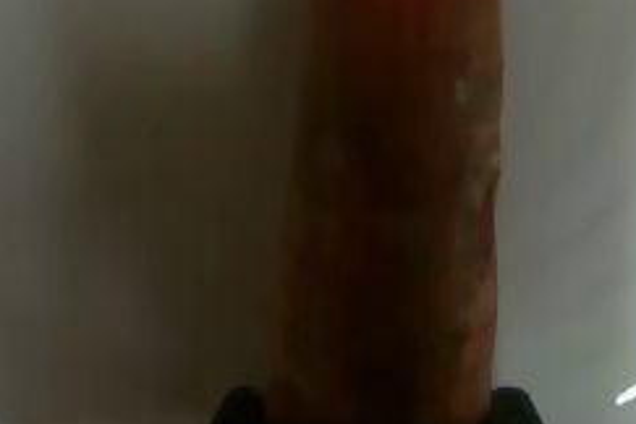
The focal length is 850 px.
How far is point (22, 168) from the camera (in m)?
0.094
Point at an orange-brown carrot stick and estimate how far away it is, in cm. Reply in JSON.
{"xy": [386, 333], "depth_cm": 7.3}
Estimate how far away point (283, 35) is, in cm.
8.9
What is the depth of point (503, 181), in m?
0.090
